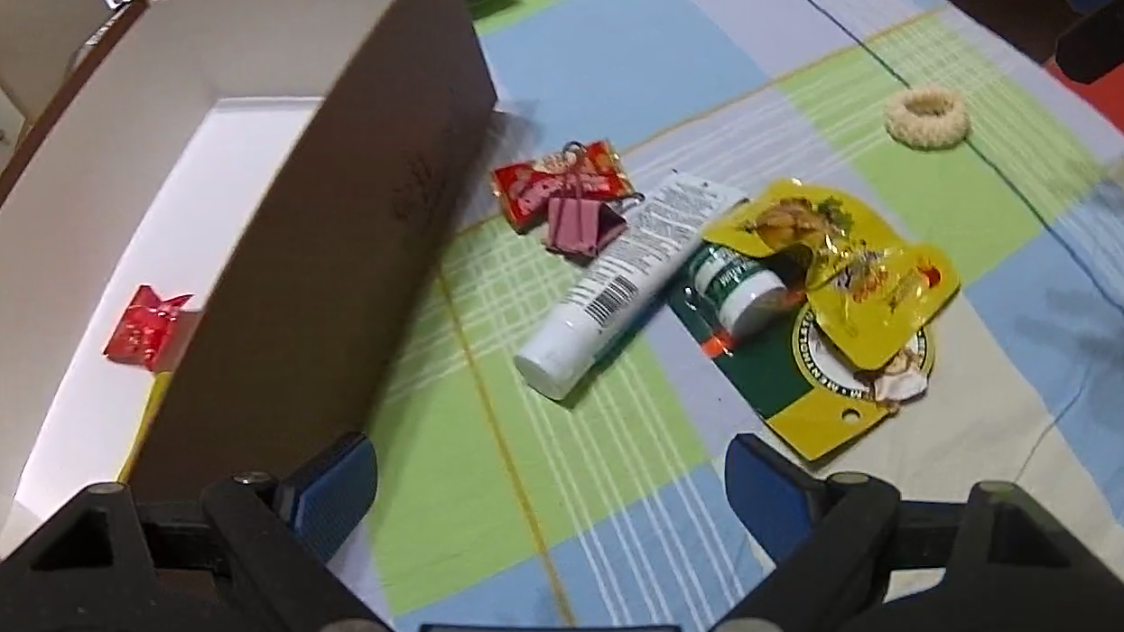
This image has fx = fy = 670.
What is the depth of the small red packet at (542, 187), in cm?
35.6
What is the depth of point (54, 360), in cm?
34.9
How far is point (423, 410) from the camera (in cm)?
30.1
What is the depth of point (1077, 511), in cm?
20.4
